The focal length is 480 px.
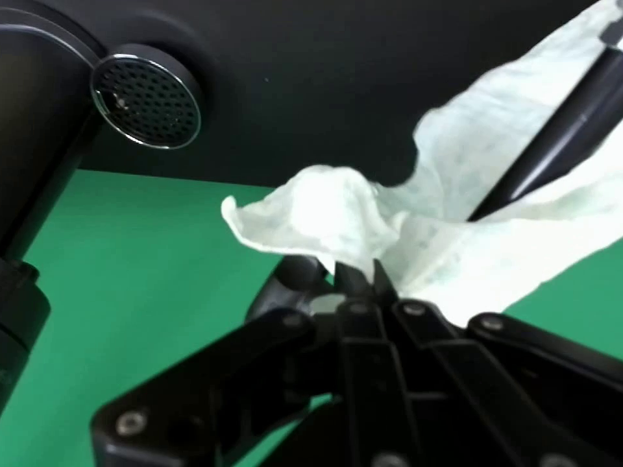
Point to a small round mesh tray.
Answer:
[146,97]

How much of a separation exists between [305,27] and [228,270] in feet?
0.79

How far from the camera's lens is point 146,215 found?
49.4cm

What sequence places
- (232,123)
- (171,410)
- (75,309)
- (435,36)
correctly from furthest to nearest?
(75,309), (232,123), (435,36), (171,410)

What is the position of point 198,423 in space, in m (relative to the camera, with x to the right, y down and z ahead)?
(-0.021, 0.035, 0.086)

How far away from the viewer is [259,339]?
0.11 meters

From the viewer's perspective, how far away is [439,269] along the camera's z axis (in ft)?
0.54

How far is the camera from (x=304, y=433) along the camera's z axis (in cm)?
8.7

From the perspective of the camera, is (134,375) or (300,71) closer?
(300,71)

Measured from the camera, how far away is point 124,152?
47.5 cm

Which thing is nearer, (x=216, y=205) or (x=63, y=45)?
(x=63, y=45)

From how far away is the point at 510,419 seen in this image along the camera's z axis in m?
0.08

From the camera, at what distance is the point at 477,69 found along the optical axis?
0.35 m

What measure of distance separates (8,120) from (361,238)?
0.926 ft

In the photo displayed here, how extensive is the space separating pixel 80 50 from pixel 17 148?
0.10 metres

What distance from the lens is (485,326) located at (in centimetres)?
12.3

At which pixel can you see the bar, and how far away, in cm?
(570, 123), 17.2 cm

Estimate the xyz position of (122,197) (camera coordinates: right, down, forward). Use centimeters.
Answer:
(-20.4, -3.9, 50.1)

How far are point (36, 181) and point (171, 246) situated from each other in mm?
181

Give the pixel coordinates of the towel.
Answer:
(324, 207)
